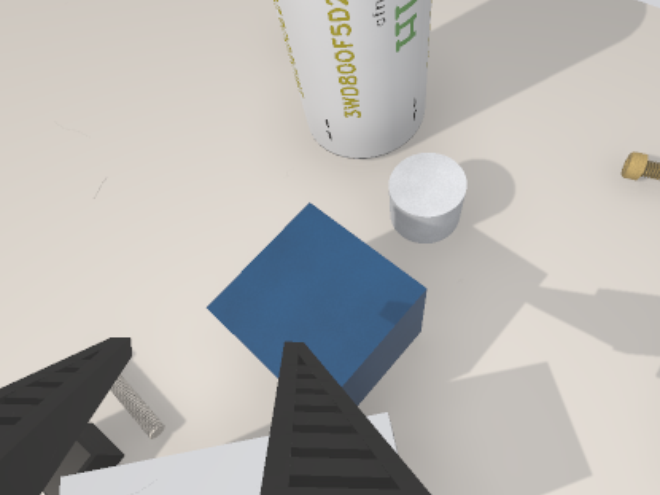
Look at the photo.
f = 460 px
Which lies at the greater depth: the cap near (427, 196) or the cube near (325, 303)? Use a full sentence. When the cap near (427, 196) and the cube near (325, 303) are compared by camera distance, the farther is the cap.
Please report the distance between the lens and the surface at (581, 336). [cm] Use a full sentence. The z-distance from the camera to the surface at (581, 336) is 19.7 cm.
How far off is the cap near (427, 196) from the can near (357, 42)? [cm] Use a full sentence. The vector from the can near (357, 42) to the cap near (427, 196) has a length of 7.1 cm.
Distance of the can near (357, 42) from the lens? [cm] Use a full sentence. The distance between the lens and the can near (357, 42) is 18.0 cm.
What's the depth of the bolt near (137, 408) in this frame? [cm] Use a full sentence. The photo places the bolt near (137, 408) at a depth of 20.0 cm.
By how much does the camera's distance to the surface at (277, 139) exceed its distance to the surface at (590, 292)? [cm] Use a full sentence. From the viewpoint, the surface at (277, 139) is farther than the surface at (590, 292) by approximately 6.2 cm.
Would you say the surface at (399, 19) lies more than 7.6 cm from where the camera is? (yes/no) Yes
